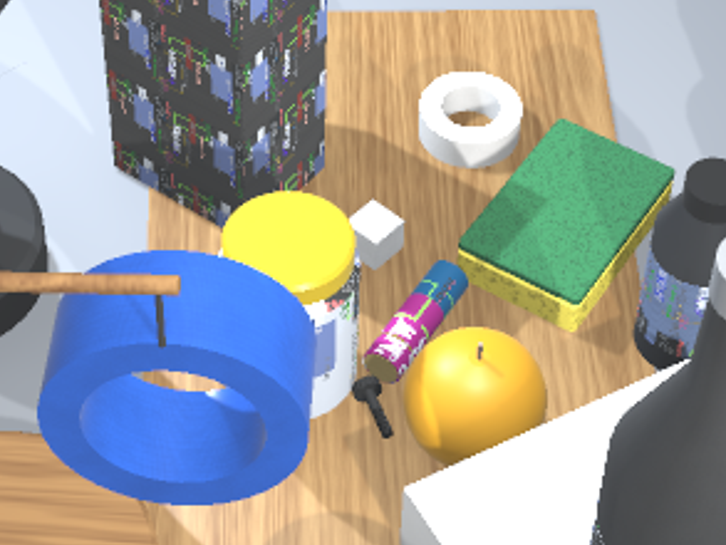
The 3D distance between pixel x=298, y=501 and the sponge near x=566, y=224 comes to 20.4 cm.
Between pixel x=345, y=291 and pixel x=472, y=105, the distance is 22.8 cm.
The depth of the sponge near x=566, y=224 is 106.4 cm.
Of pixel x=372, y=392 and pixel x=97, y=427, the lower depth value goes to pixel x=97, y=427.
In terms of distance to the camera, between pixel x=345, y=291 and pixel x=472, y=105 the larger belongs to pixel x=472, y=105.
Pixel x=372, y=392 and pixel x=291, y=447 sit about 16.1 cm from each other.
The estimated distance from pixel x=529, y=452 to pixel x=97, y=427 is 20.1 cm.
